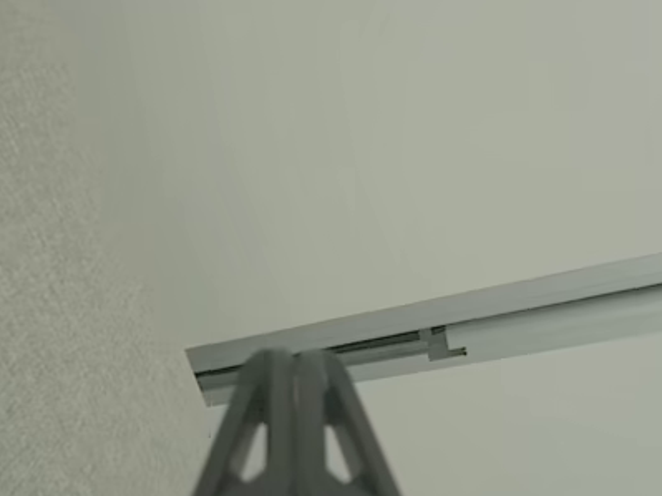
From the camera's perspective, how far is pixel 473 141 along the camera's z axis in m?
0.689

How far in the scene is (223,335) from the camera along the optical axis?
2.511ft

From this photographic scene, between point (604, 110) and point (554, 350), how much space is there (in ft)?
0.732

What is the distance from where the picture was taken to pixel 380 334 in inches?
29.81

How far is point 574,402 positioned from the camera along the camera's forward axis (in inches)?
30.45

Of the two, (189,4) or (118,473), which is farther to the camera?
(189,4)

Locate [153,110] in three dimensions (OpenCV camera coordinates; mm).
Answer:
(-149, -115, 693)

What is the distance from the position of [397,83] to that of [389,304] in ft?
0.649

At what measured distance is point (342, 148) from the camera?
69.6 centimetres

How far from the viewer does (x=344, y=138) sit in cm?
69.3

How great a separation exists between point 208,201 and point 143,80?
0.374 feet

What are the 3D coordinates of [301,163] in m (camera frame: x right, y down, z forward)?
(-0.025, -0.072, 0.703)

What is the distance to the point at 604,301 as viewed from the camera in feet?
2.424

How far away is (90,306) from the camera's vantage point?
33.5 centimetres

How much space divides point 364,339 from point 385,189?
14.6 centimetres

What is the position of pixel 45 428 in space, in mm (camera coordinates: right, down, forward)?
(-98, 62, 274)

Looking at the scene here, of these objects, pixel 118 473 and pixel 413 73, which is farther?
pixel 413 73

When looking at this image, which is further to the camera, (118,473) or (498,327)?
(498,327)

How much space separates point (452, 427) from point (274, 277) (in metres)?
0.232

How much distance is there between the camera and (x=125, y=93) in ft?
2.261

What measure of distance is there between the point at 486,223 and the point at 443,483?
0.280 metres
